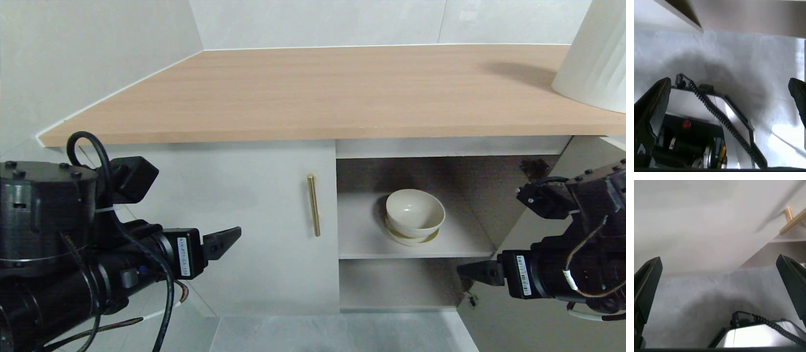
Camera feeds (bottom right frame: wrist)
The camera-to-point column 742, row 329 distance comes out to 53.2 cm.
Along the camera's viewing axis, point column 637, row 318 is 8.3 cm out.
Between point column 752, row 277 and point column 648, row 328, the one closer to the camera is point column 648, row 328.
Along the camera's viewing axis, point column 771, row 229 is 33.1 cm out.
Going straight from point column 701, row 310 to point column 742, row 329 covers 25.8 cm.
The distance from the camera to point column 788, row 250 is 75.1 cm.
